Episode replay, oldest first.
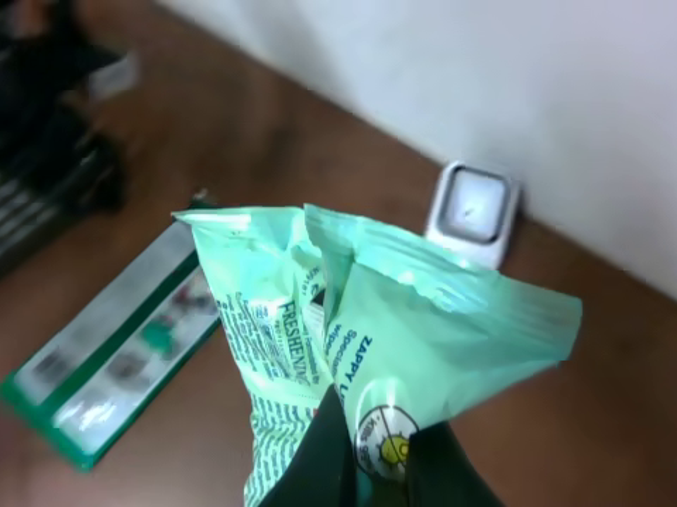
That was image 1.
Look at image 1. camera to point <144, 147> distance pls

653 millimeters

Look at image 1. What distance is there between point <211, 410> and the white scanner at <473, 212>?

361 millimeters

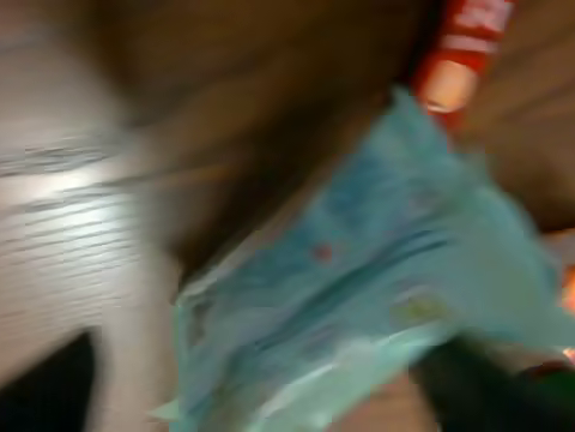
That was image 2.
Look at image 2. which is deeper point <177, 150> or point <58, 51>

point <177, 150>

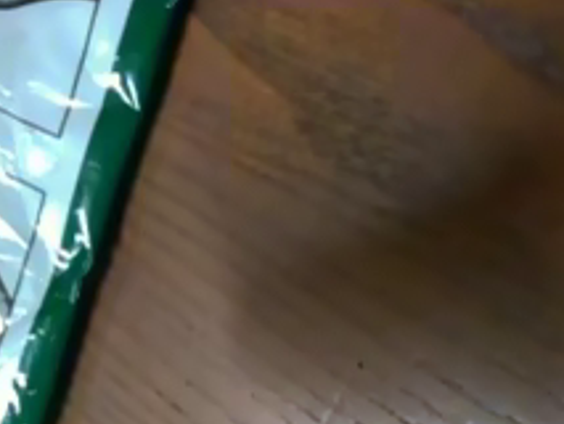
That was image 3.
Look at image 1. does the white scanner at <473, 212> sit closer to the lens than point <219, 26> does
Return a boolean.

true

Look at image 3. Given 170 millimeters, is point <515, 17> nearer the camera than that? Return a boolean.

true

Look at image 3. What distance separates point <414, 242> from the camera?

108 millimeters

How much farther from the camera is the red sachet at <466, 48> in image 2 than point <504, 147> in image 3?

29 millimeters

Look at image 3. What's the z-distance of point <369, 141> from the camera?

111 millimeters

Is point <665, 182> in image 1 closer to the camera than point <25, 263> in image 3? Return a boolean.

false

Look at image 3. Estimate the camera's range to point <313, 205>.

116 millimeters

